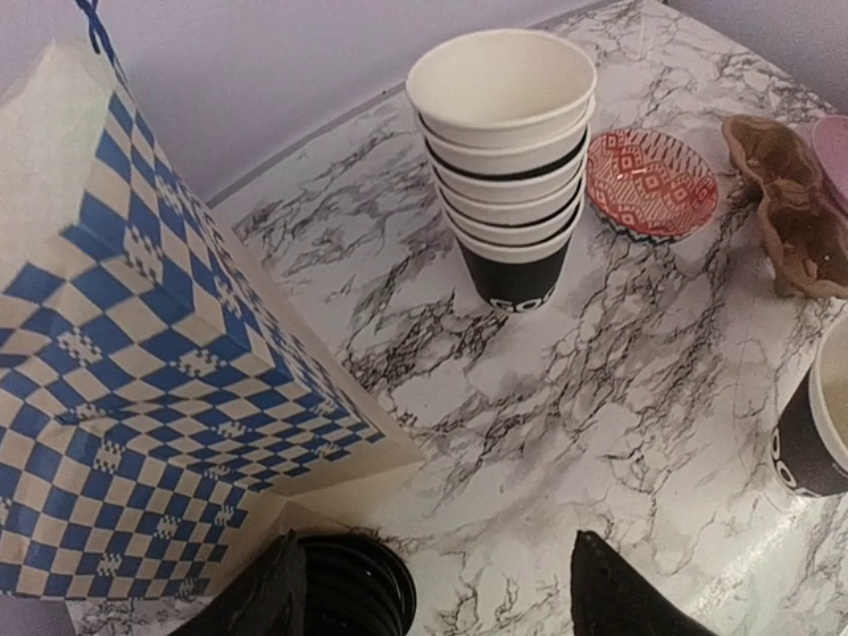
If you pull the blue-and-white checked paper bag at (172, 403) toward the centre of the photo, on which side of it are you, right or left? Right.
Which side edge of the image is the blue-and-white checked paper bag at (172, 403) not close to, left or right? Right.
